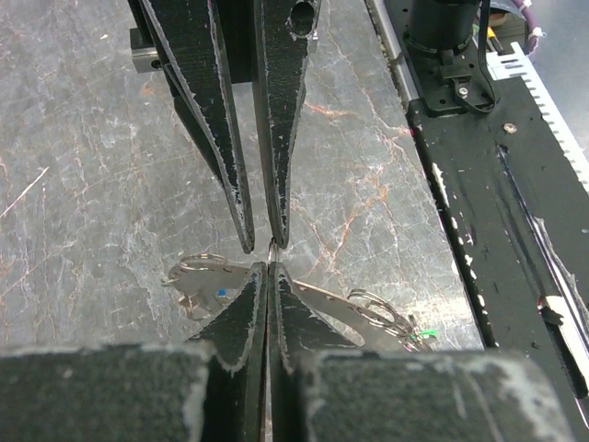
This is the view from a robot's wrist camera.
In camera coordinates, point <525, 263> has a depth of 31.9cm.
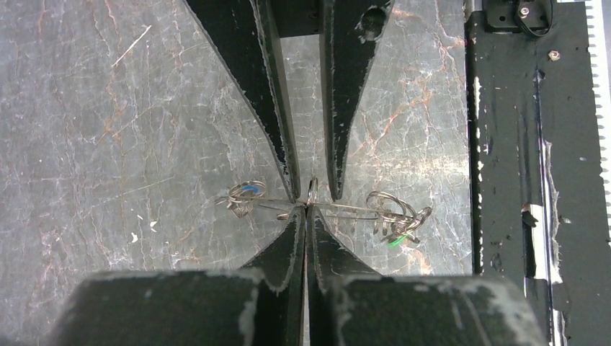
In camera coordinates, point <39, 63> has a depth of 38.7cm.
